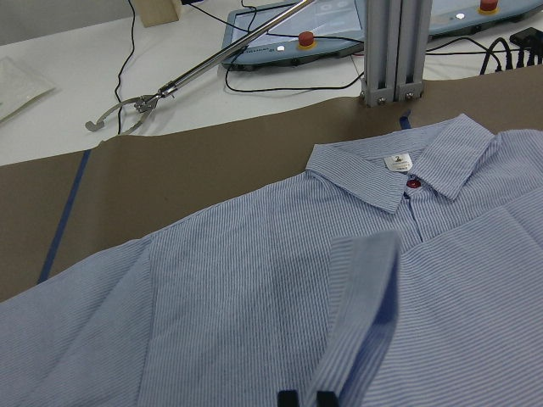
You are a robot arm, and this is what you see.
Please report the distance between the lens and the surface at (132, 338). roughly 33.2 cm
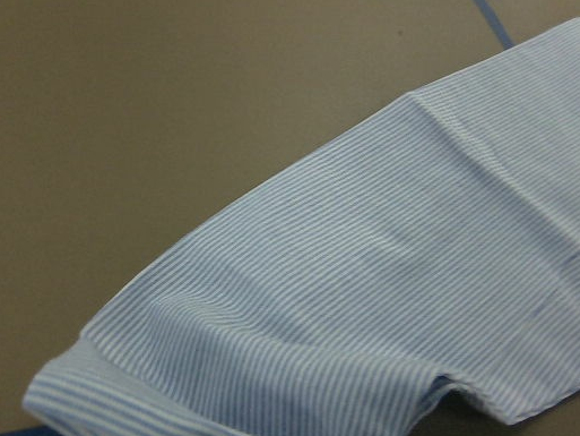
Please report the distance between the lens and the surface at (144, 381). roughly 18.7 cm
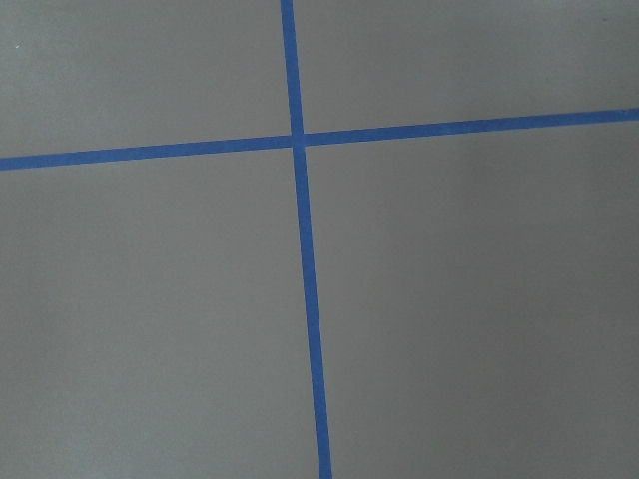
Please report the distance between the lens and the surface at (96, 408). roughly 36.5 cm
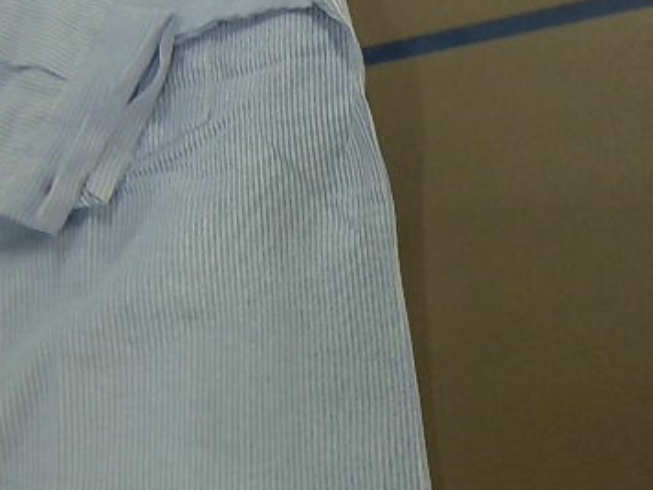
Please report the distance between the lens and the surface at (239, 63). roughly 39.7 cm
